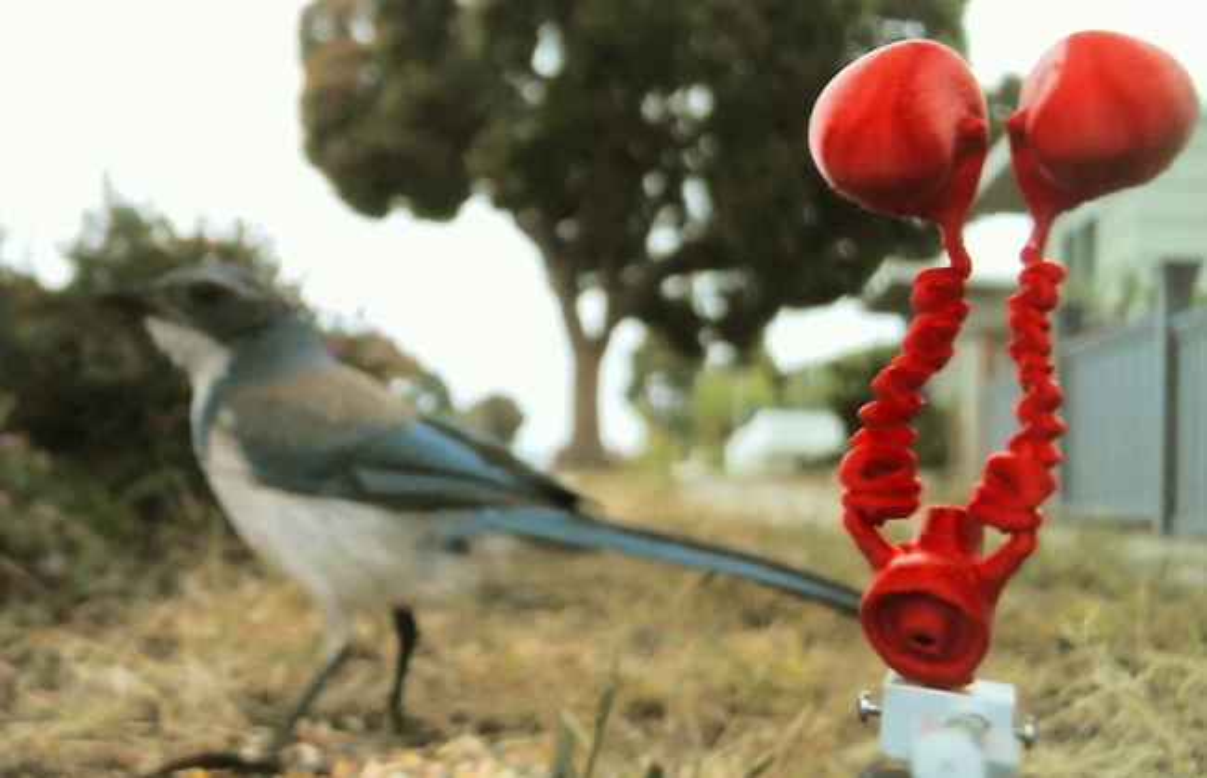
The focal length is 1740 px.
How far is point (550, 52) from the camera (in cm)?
64.1
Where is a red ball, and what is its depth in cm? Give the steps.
Pixel: (903, 130)
Edge pixels: (851, 64), (964, 212)
Apparent size = sqrt((964 - 851)**2 + (212 - 64)**2) = 186 px
Physical size ~ 4.0 cm
Distance from the camera = focal length * physical size / apparent size = 1740 * 4.0 / 186 = 37.4 cm
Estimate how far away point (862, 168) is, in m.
0.378
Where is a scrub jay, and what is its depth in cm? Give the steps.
Pixel: (370, 476)
Edge pixels: (108, 298), (849, 615)
Apparent size = sqrt((849 - 108)**2 + (615 - 298)**2) = 806 px
Physical size ~ 25.5 cm
Distance from the camera = focal length * physical size / apparent size = 1740 * 25.5 / 806 = 55.0 cm
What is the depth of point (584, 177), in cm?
66.3
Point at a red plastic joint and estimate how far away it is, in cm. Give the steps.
Pixel: (933, 177)
Edge pixels: (910, 678), (1066, 38)
Apparent size = sqrt((1066 - 910)**2 + (678 - 38)**2) = 659 px
Physical size ~ 14.3 cm
Distance from the camera = focal length * physical size / apparent size = 1740 * 14.3 / 659 = 37.8 cm
